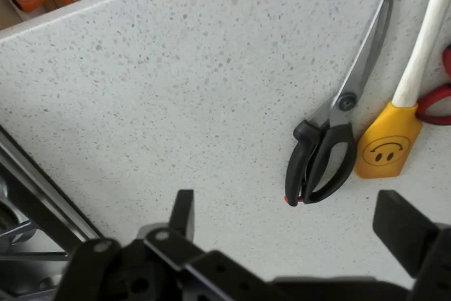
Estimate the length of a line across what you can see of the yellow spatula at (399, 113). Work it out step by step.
Actual size: about 17.9 cm
Edge pixels: (369, 178), (442, 22)
Size in the image = sqrt((442 - 369)^2 + (178 - 22)^2) = 172 px
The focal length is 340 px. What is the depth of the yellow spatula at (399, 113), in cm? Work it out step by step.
Distance = focal length * actual size / size in the image = 340 * 17.9 / 172 = 35.4 cm
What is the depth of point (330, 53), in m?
0.300
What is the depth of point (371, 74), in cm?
31.5
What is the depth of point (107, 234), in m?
0.454
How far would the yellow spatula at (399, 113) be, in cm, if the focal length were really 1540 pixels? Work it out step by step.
Distance = focal length * actual size / size in the image = 1540 * 17.9 / 172 = 160.3 cm
